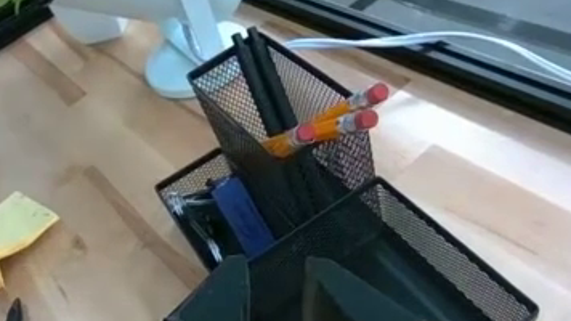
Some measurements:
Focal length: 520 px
the black organizer located at (339, 215) horizontal offset from tool tip (cm) ... right by 4.4
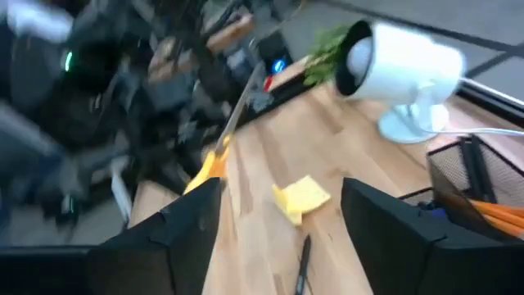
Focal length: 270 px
the black pen horizontal offset from tool tip (cm) ... right by 5.0
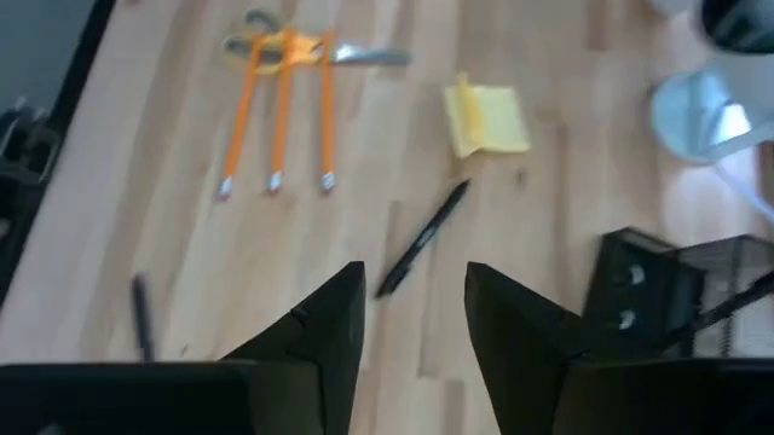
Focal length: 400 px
the black pen located at (396, 276) horizontal offset from tool tip (cm) ... left by 0.2
